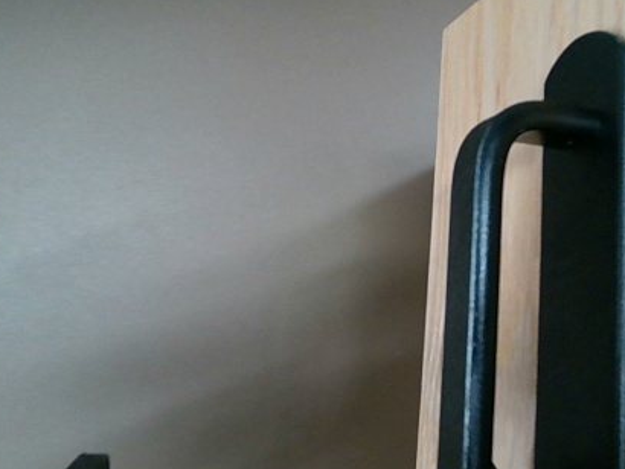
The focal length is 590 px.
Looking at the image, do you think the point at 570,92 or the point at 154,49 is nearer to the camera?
the point at 570,92

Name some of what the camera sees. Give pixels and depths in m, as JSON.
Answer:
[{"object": "handle", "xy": [487, 360], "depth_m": 0.123}]

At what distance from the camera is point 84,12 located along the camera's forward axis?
0.361m

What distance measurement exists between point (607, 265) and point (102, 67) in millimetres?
318

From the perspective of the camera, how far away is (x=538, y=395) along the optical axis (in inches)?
6.08

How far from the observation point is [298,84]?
39.4cm

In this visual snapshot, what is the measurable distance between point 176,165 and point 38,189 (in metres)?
0.080

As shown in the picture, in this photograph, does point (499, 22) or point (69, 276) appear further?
point (69, 276)

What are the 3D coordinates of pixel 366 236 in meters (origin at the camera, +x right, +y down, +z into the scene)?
(0.037, 0.002, 0.398)

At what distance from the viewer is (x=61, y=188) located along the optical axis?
35.3cm

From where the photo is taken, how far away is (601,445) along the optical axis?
0.132m

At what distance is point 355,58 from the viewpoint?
1.329ft

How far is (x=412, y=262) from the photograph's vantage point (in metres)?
0.406

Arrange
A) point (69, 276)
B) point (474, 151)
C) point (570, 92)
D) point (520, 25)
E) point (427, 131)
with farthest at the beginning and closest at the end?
point (427, 131), point (69, 276), point (520, 25), point (570, 92), point (474, 151)

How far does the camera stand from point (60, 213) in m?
0.351

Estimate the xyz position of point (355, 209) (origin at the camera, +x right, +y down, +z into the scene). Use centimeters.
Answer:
(2.9, -1.7, 39.8)

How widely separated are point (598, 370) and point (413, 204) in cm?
27.8

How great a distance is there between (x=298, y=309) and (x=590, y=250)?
0.255m
